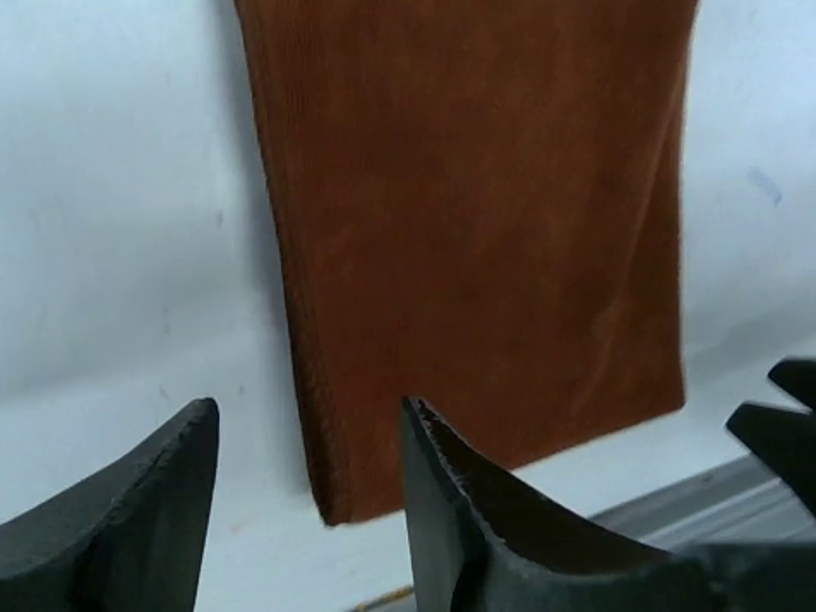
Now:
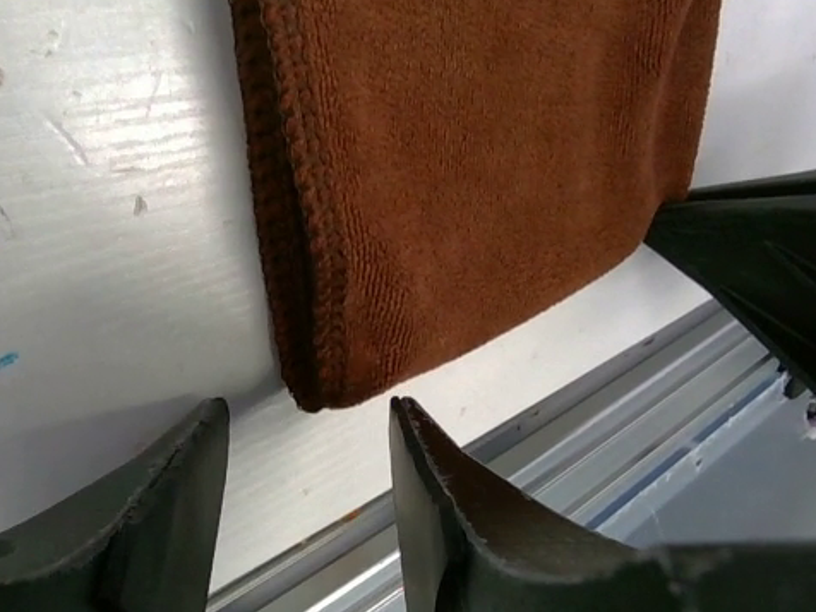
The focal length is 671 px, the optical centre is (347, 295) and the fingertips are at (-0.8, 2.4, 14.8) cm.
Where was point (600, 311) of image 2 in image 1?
[643, 448]
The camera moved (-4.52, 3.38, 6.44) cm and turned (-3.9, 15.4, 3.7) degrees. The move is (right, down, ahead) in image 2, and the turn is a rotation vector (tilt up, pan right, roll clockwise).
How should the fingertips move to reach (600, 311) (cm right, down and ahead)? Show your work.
In image 1: (643, 448)
Lens distortion: small
Corrected for the turn = (643, 448) rotated by (3.9, -15.4, -3.7) degrees = (451, 379)
Disparity in x = 451 - 600 = -149 px
Pixels from centre = 451 - 347 = 104 px
Depth = (focal length * move right - pixels from centre * move ahead) / disparity = (671 * (-4.52) - 104 * 6.44) / (-149) = (-3032.92 - 669.76) / (-149) = -3702.68 / (-149) = 24.9 cm
Right of the camera = (x - centre x) * depth / focal length = (600 - 347) * 24.9 / 671 = 9.4 cm
Down from the camera = (y - centre y) * depth / focal length = (311 - 295) * 24.9 / 671 = 0.6 cm
Offset = (right, down, depth) - fingertips = (9.4, 0.6, 24.9) - (-0.8, 2.4, 14.8) = (10.2, -1.8, 10.1) cm
Between the fingers? no
